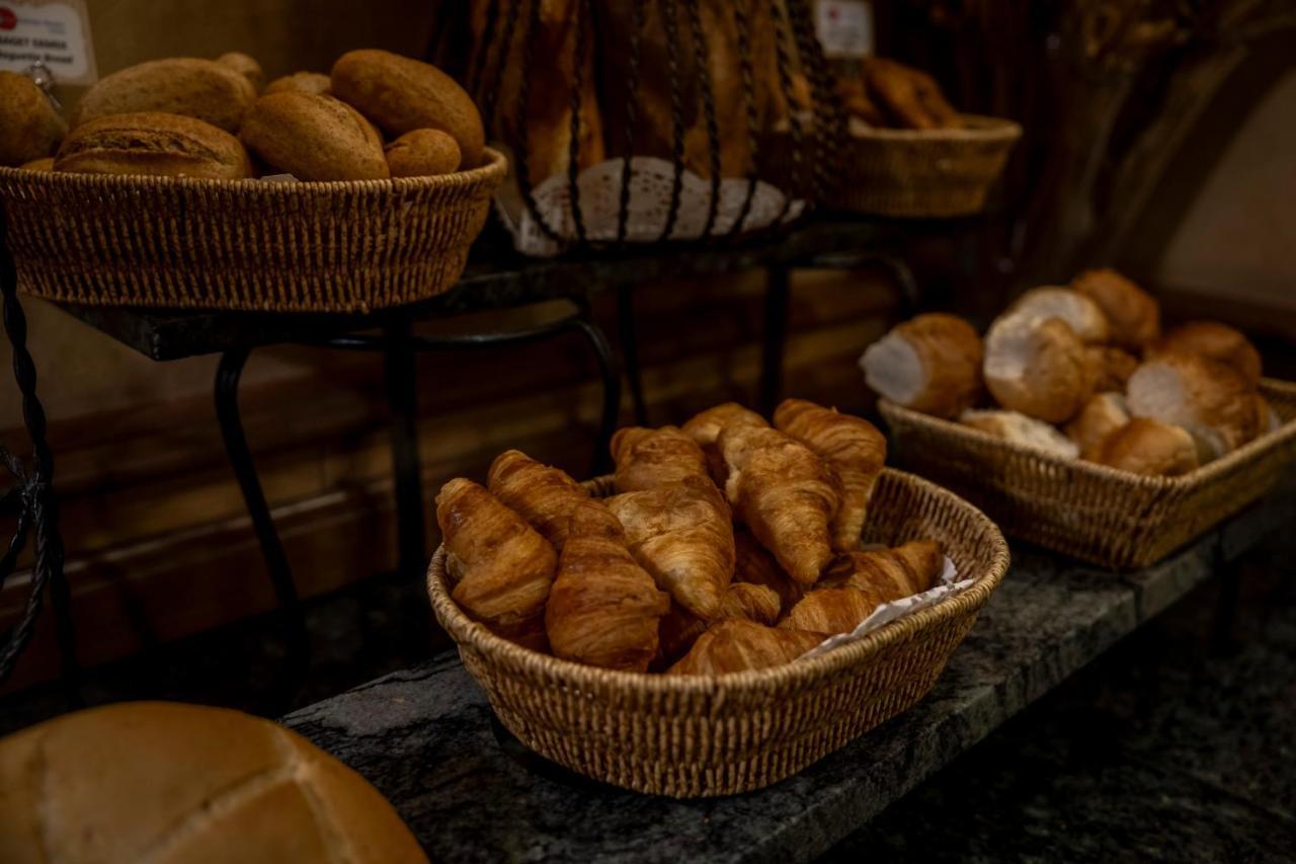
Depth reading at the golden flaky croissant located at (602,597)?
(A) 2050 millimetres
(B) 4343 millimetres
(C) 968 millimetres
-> (C) 968 millimetres
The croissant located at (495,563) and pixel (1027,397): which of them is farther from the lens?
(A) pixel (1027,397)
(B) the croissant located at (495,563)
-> (A) pixel (1027,397)
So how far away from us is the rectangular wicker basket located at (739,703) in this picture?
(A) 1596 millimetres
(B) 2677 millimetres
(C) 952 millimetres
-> (C) 952 millimetres
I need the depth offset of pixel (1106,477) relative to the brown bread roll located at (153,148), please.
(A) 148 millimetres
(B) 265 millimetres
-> (B) 265 millimetres
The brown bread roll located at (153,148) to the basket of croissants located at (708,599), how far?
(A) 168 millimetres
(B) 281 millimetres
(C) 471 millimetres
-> (C) 471 millimetres
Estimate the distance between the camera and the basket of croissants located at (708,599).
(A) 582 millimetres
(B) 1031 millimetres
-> (B) 1031 millimetres
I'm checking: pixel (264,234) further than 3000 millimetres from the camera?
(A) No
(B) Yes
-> (A) No
